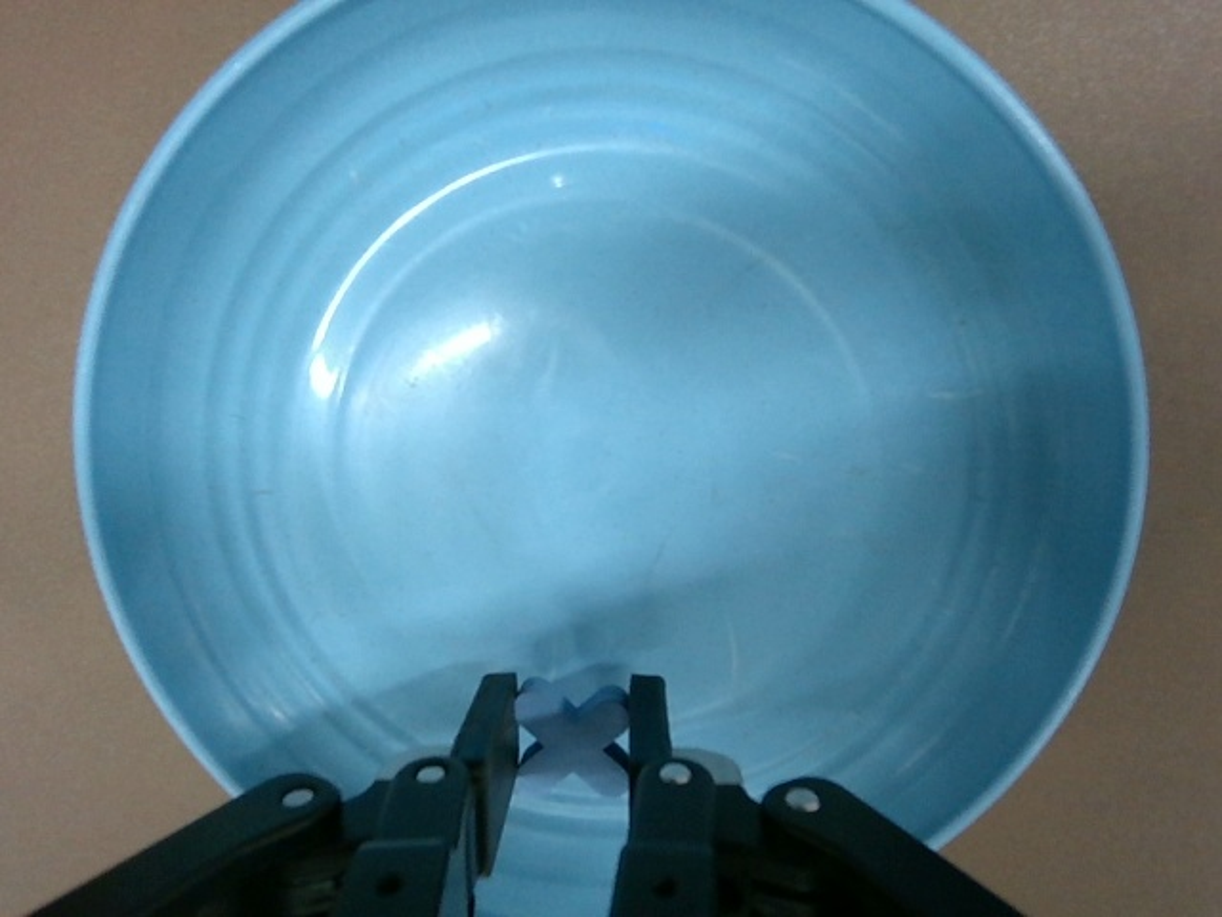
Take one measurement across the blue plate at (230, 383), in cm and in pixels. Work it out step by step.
Actual span ≈ 19.4 cm
Edge pixels: (79, 358), (1147, 442)
Span in the image = √((1147 − 79)² + (442 − 358)²) = 1071 px
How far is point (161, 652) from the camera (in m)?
0.152
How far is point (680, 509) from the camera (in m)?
0.161
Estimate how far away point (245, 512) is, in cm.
16.2
